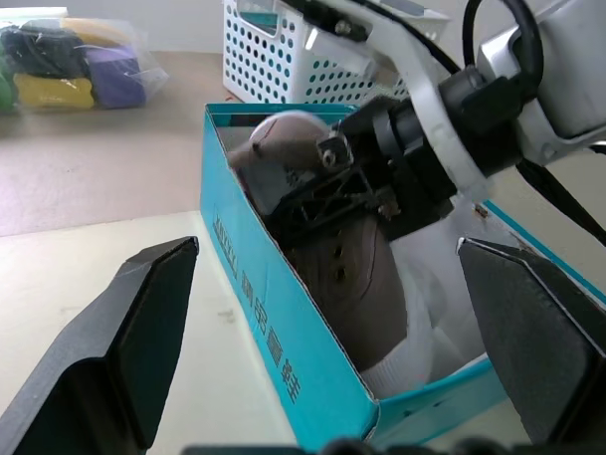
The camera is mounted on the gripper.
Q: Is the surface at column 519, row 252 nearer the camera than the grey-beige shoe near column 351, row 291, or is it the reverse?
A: surface at column 519, row 252
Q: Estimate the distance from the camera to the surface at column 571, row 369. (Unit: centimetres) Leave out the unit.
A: 6.3
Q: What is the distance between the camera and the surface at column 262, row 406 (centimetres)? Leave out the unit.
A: 20.8
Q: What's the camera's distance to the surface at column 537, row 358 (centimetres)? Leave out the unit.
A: 7.1
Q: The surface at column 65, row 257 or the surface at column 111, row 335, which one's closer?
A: surface at column 111, row 335
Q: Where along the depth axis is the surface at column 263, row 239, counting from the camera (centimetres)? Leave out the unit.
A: 19.0
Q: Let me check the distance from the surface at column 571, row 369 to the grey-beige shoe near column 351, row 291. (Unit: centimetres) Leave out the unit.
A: 12.5
